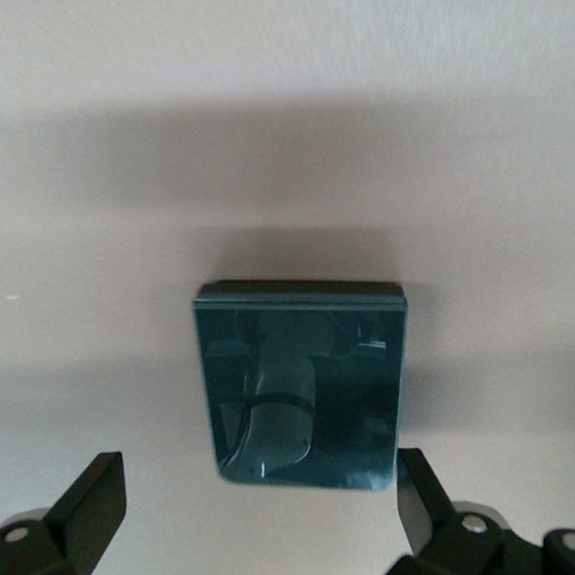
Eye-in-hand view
[request] I'd like to know the vertical offset, gripper frame, from my fingers' line to the black phone seen at (301, 383). Measure in millimeters. No need to be exact. Count down as positive.
[reply] -27
